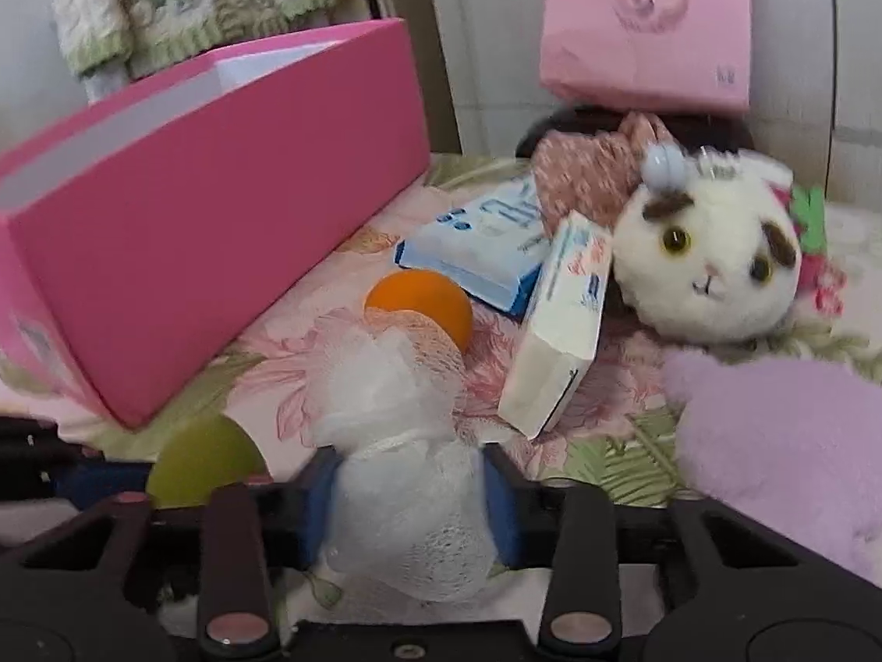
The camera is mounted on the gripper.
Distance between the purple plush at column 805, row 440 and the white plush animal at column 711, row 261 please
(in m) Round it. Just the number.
0.07

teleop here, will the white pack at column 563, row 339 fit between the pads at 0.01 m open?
no

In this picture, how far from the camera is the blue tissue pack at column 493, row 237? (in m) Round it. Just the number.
0.27

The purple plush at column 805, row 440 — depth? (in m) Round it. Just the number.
0.13

